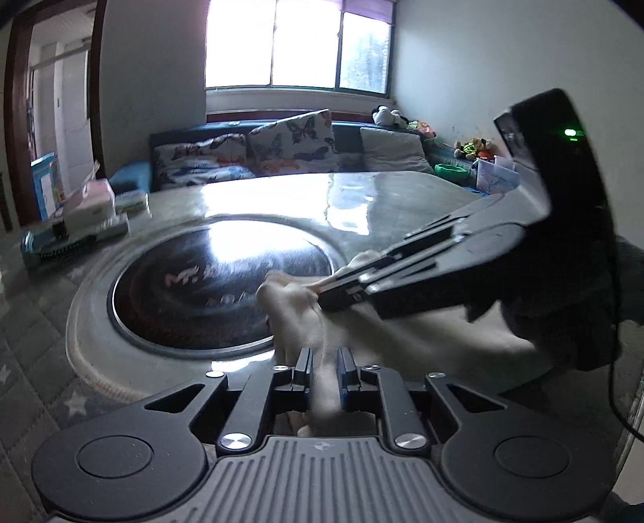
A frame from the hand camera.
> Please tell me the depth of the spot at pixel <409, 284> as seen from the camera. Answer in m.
0.136
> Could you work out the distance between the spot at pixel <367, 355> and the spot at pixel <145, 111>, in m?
2.185
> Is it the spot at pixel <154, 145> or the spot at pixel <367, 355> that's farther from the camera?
spot at pixel <154, 145>
